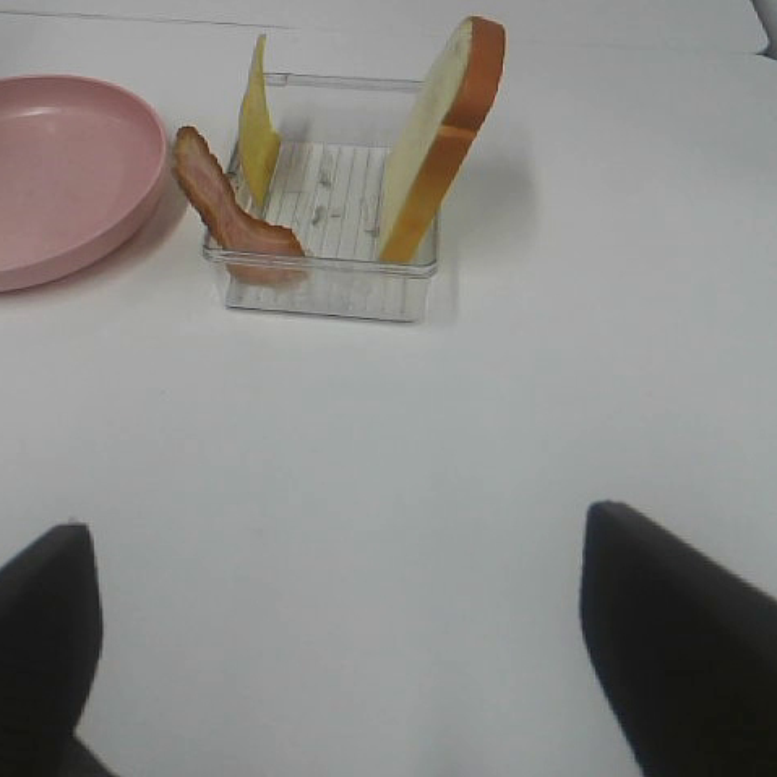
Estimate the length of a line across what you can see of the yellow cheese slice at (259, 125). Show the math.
Real span ≈ 10.6 cm
Edges: (259, 36), (259, 206)
Span in the image = 206 - 36 = 170 px
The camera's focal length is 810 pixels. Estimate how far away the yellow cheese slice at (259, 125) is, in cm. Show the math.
Depth = focal length * real span / span in the image = 810 * 10.6 / 170 = 50.5 cm
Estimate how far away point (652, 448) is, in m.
0.413
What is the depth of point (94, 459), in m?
0.412
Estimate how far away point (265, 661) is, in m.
0.346
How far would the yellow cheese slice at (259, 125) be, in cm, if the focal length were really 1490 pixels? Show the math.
Depth = focal length * real span / span in the image = 1490 * 10.6 / 170 = 92.9 cm
